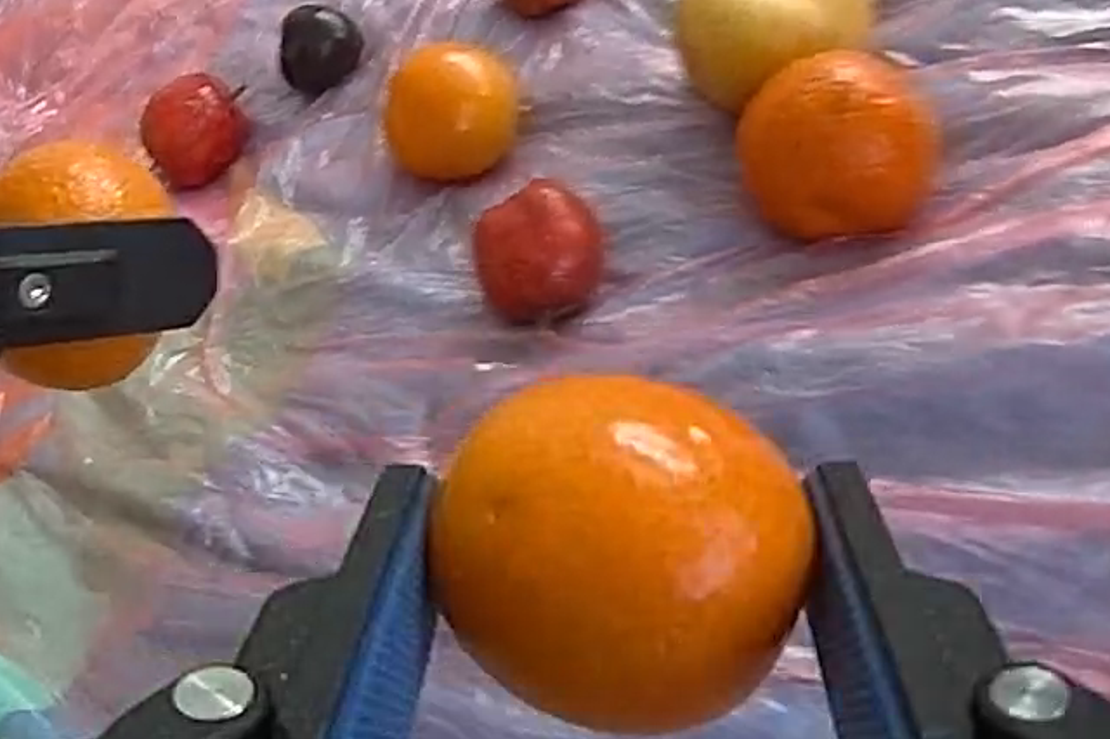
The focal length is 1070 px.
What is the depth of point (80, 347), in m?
0.147
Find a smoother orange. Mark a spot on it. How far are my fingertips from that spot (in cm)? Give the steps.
Where the fingertips would meet: pixel (626, 506), depth ≈ 12.9 cm
Smoother orange: pixel (620, 555), depth ≈ 9.6 cm
Ahead = object depth - fingertip depth = 9.6 - 12.9 = -3.3 cm
Right of the fingertips ≈ -0.1 cm
Down from the fingertips ≈ -0.5 cm
Total distance = √(ahead² + right² + down²) = √((-3.3)² + (-0.1)² + (-0.5)²) = 3.3 cm
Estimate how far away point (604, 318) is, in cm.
24.2
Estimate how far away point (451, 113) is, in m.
0.284
